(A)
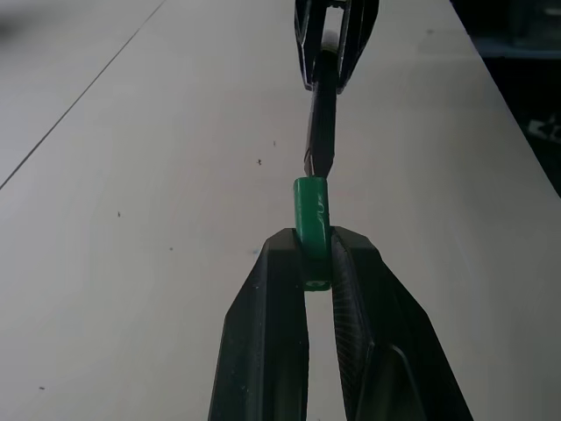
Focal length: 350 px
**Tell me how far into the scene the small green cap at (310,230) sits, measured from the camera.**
about 98 mm

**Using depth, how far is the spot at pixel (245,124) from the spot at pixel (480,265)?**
about 177 mm

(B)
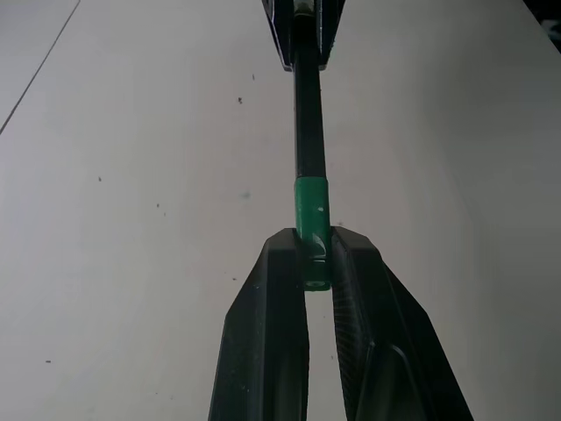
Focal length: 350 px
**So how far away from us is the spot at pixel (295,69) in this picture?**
about 117 mm

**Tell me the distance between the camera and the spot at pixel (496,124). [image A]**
about 248 mm

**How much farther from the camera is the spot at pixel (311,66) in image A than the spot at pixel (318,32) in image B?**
22 mm

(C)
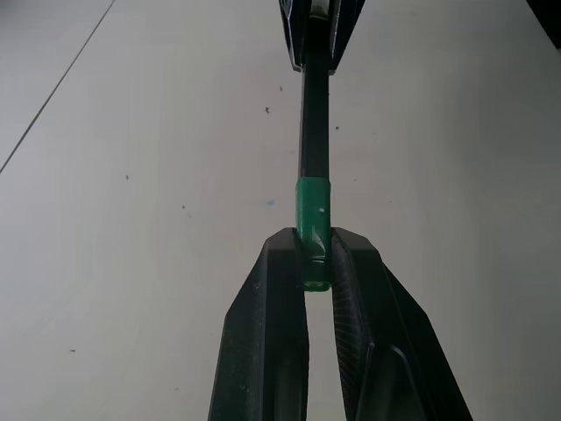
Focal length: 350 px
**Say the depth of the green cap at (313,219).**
about 97 mm

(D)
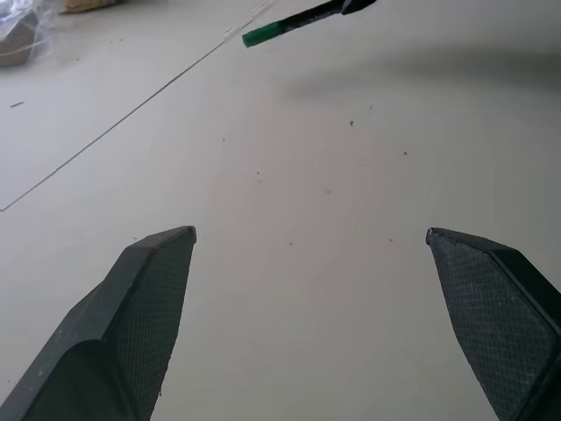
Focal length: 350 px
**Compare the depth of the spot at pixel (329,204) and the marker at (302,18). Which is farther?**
the marker at (302,18)

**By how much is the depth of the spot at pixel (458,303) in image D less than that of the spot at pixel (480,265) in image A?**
91 mm

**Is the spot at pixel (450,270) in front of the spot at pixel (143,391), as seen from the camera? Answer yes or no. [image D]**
no

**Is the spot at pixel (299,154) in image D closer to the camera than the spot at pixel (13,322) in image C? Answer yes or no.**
no

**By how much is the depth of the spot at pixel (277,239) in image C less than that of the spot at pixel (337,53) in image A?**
47 mm

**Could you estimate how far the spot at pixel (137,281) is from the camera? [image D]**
about 66 mm

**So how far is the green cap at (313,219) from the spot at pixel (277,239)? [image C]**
about 14 mm

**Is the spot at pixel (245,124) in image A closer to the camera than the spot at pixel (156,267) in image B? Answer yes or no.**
no

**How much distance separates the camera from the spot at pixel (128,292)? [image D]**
about 64 mm

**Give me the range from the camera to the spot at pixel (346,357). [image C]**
about 73 mm

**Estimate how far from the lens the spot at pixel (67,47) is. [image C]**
about 292 mm

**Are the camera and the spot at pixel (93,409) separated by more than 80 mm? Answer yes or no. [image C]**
yes

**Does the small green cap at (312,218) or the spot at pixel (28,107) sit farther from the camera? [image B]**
the spot at pixel (28,107)

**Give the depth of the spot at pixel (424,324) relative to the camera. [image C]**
about 65 mm

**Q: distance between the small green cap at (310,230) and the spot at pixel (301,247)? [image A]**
about 6 mm

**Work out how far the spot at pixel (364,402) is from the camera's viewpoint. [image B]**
about 65 mm

